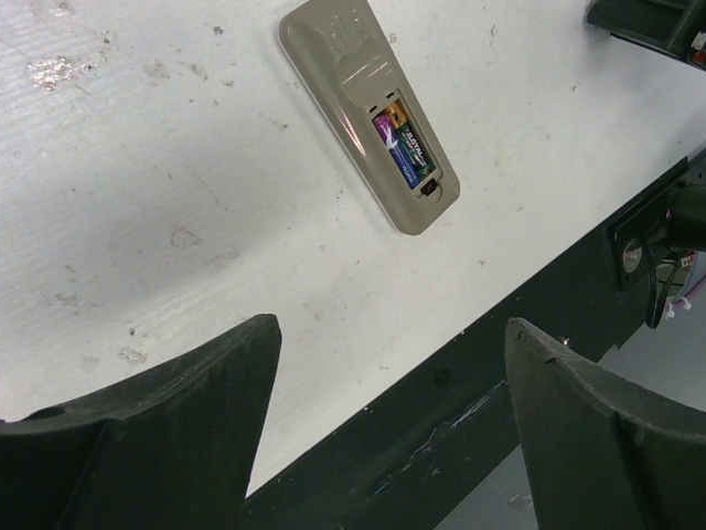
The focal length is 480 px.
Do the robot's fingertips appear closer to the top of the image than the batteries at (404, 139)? no
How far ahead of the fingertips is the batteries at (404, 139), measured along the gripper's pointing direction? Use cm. 13.7
